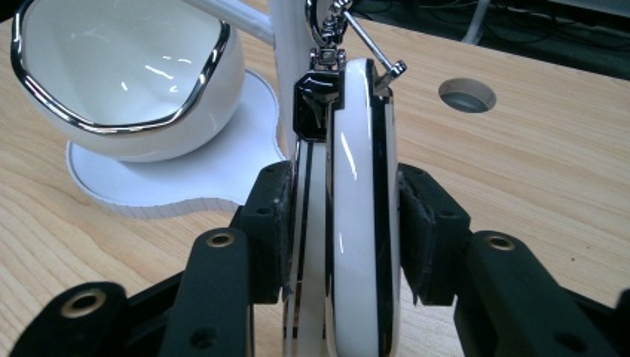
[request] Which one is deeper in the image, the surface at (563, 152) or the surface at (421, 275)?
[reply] The surface at (563, 152)
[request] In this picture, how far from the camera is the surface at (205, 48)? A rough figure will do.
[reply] Around 24 centimetres
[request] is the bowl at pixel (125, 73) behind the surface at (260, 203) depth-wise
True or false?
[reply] True
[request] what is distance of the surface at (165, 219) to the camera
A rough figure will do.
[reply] Around 22 centimetres
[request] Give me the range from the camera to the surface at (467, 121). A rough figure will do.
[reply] Around 27 centimetres
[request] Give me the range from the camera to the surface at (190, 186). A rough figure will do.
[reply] Around 22 centimetres
